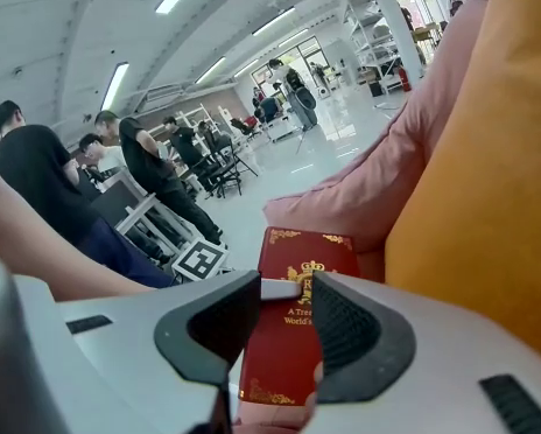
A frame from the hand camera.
Prompt: What's the as-the-crow-flies distance from the surface at (318, 55) to the surface at (169, 112)? In m, please.
Response: 4.4 m

Prompt: Tell me the distance between the surface at (196, 298) and the surface at (226, 97). In m, please.
Response: 5.6 m

Prompt: the surface at (311, 166) vs the surface at (313, 54), which is further away
Response: the surface at (313, 54)

Prompt: distance from camera to the surface at (169, 112)? In m, please.
Response: 4.0 m

Prompt: From where this photo was taken, how far away is the surface at (401, 91)? In m, please.
Response: 2.0 m

Prompt: Which is closer to the camera if you compare the surface at (318, 55) and the surface at (226, 97)?
Response: the surface at (318, 55)

Prompt: the camera and the surface at (196, 298) less than 0.03 m apart? True or false?
Response: false

Prompt: Now find how far the surface at (401, 91) is from the surface at (311, 166). In m, please.
Response: 2.3 m

